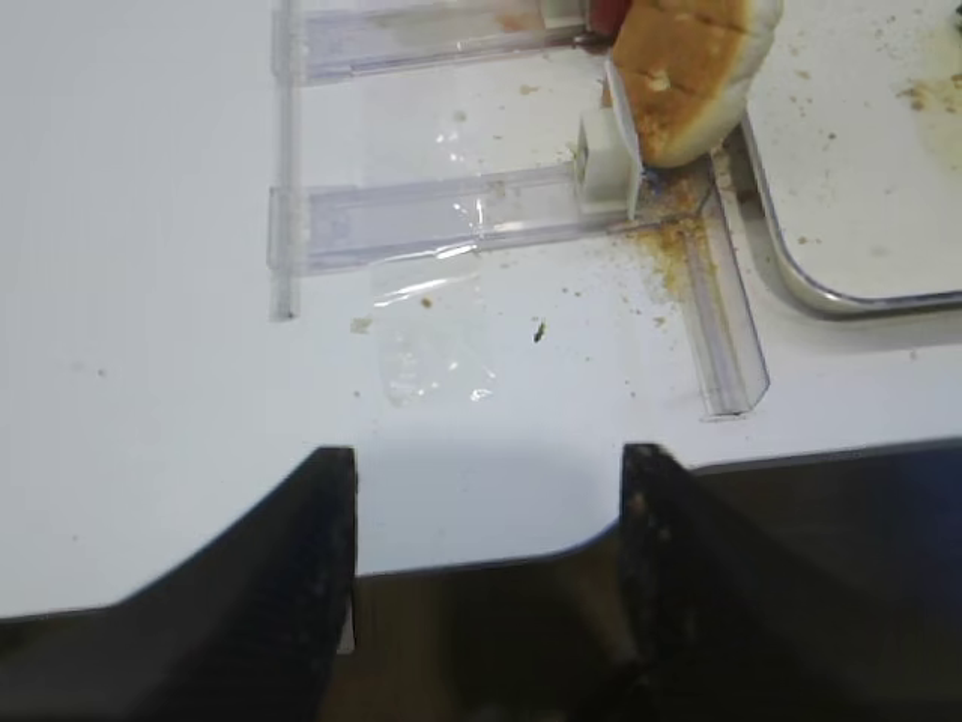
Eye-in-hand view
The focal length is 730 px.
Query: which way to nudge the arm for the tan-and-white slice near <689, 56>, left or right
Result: Right
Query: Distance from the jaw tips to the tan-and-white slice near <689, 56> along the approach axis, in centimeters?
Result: Approximately 18.8 cm
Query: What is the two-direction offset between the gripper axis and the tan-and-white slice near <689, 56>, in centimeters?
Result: Right: 7.7 cm / up: 6.3 cm
